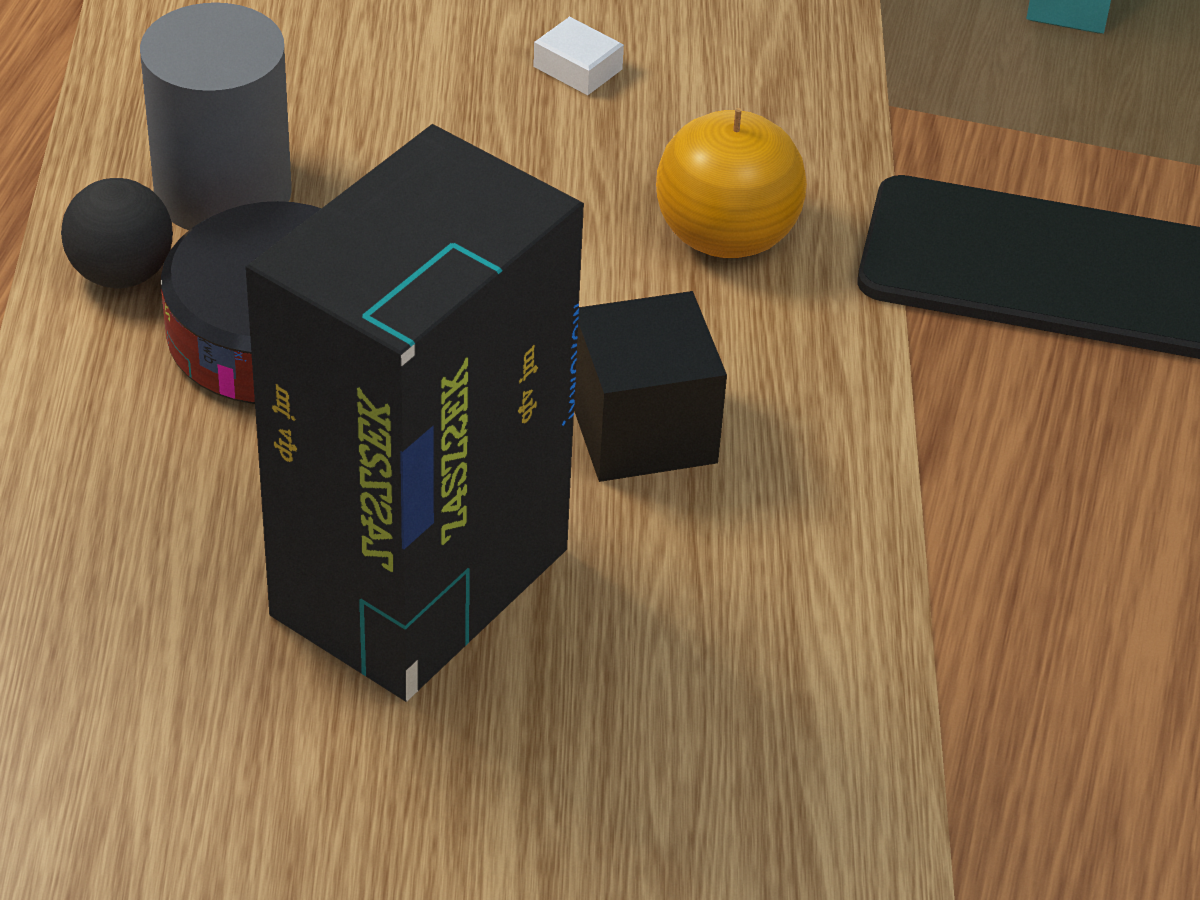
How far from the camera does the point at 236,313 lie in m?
1.026

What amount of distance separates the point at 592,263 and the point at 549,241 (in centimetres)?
23.5

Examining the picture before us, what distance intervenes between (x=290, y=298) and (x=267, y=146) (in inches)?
10.07

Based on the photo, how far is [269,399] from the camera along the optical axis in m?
0.887

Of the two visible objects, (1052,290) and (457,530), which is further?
(1052,290)

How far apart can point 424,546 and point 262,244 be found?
20.2cm

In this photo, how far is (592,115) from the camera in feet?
3.844

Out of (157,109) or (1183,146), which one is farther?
(1183,146)

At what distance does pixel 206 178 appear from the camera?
108.8cm

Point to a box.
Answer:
(416, 405)

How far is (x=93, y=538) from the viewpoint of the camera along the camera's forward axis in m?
0.992

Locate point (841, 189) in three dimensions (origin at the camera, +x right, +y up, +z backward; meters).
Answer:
(0.100, 0.108, -1.145)

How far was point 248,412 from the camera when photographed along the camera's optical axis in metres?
1.040

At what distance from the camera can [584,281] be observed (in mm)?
1098

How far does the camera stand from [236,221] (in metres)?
1.062

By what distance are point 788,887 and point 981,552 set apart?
16.9 cm

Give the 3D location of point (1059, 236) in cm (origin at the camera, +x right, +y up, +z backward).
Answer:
(18.6, 8.6, -111.7)

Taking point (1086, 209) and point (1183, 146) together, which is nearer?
point (1086, 209)
